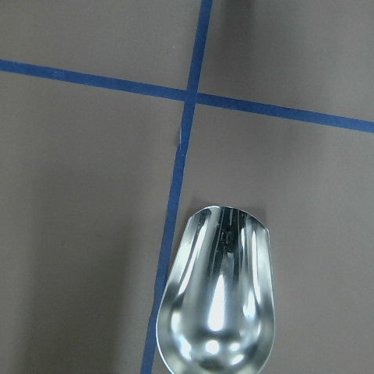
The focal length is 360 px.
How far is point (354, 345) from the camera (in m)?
0.336
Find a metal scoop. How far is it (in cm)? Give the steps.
Position in the image: (219, 304)
Edges: (164, 289), (273, 289)
Size in the image = 273 − 164 = 109 px
Real size ≈ 9.3 cm
Distance from the camera = focal length × real size ÷ size in the image = 360 × 9.3 ÷ 109 = 30.7 cm
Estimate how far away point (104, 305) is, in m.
0.328
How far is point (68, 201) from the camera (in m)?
0.325
